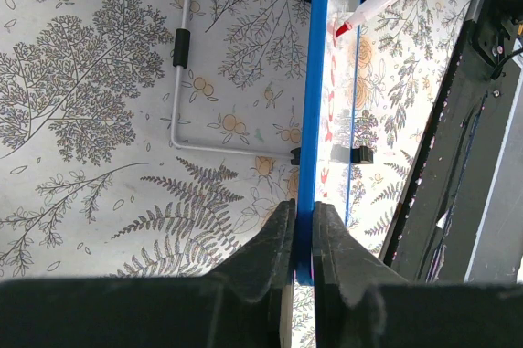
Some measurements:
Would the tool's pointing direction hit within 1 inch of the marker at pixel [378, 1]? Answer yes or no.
no
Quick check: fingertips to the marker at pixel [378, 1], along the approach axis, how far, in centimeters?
roughly 8.7 centimeters
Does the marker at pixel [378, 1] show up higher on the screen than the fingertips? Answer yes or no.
yes
